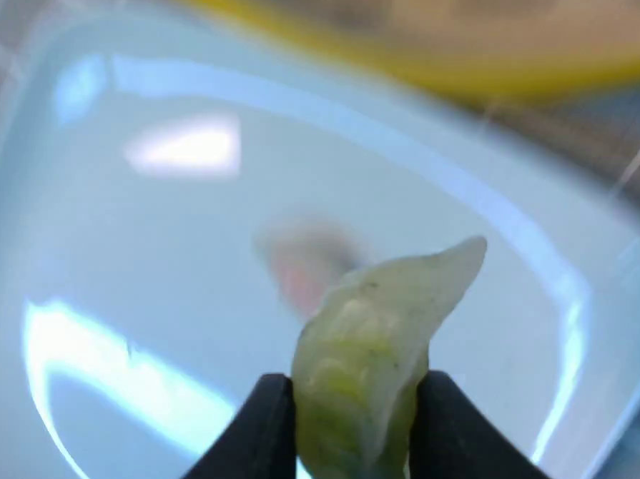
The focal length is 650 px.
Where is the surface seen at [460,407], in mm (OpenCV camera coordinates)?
(21, 26, 98)

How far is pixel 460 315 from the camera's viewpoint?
8.19 inches

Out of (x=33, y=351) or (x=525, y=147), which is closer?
(x=525, y=147)

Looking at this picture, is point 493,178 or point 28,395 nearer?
point 493,178

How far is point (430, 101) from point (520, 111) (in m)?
0.029

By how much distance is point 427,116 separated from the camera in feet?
0.642

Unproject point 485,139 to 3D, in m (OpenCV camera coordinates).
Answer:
(0.049, -0.030, 0.194)

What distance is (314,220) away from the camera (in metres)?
0.218

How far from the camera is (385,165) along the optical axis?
0.684ft

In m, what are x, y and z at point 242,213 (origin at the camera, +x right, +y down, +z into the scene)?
(-0.027, -0.009, 0.225)

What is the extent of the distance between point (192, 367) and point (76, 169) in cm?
8.5

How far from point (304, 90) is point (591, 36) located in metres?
0.087

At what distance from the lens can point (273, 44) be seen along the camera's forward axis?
0.207 metres

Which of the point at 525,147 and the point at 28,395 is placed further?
the point at 28,395

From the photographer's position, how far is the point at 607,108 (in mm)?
195

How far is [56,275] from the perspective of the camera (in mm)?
250

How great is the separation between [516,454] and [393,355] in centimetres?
2.5

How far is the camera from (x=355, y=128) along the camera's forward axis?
0.209 metres

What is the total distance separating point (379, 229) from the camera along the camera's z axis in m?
0.212

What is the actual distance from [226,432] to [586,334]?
0.456ft

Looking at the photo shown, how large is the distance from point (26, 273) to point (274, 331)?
0.102 m
